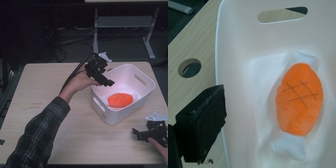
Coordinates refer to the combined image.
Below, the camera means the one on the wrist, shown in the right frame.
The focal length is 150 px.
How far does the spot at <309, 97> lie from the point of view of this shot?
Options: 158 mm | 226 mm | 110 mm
226 mm
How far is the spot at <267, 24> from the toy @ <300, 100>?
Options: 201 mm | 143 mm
143 mm
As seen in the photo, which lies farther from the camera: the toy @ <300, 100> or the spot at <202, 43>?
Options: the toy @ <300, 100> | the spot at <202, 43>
the spot at <202, 43>
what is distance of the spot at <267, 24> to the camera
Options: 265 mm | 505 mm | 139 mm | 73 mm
265 mm
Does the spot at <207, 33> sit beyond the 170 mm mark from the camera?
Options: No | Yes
Yes
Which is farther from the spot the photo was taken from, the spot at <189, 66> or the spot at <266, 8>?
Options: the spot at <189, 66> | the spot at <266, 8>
the spot at <189, 66>
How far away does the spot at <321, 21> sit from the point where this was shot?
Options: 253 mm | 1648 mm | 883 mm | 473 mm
253 mm
